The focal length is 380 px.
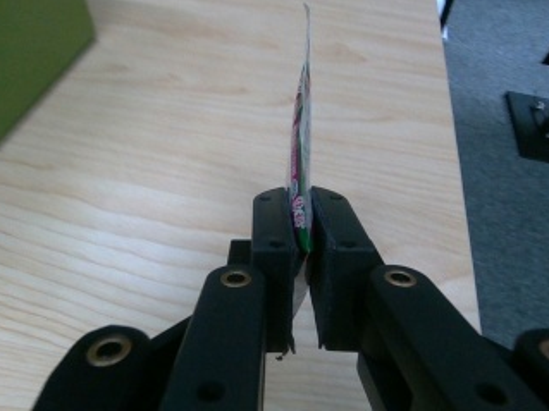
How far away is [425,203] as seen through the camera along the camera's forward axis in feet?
0.696

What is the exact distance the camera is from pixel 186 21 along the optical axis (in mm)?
297

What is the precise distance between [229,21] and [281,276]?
0.920 feet

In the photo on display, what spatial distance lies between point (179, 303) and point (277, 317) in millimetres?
97

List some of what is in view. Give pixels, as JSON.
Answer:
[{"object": "thin flat packet", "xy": [302, 153]}]

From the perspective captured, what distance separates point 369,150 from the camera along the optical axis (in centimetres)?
23.2

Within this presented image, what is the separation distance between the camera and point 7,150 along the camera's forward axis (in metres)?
0.204

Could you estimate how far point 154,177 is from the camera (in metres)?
0.204

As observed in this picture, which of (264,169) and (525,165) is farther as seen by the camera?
(525,165)

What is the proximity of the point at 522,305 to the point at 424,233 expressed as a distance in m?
0.868

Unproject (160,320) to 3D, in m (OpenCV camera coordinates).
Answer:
(-0.049, 0.050, 0.160)

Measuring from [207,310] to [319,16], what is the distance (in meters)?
0.315

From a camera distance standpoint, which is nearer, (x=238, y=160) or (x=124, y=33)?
(x=238, y=160)

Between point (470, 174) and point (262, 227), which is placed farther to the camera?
point (470, 174)

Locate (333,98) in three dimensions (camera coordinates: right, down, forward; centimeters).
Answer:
(4.0, -7.3, 25.6)

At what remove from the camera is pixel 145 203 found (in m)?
0.193

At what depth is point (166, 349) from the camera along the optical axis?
6.5 cm

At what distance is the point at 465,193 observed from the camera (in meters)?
1.053
